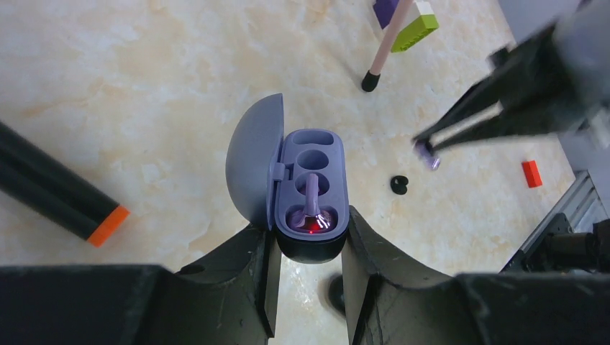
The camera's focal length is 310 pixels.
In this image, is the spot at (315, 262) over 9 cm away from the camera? yes
